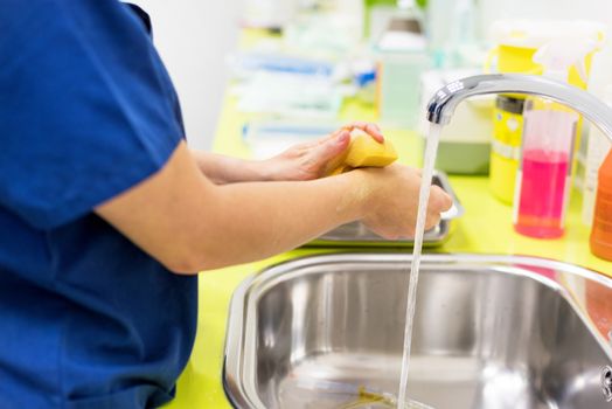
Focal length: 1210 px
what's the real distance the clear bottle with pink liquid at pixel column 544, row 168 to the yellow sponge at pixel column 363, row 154 1.1ft
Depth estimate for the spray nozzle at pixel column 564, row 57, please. 5.3ft
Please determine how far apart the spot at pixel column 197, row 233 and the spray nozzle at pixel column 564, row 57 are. 2.2ft
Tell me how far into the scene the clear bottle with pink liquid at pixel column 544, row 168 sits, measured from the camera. 5.3ft
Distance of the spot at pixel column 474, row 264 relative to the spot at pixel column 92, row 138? 2.1ft
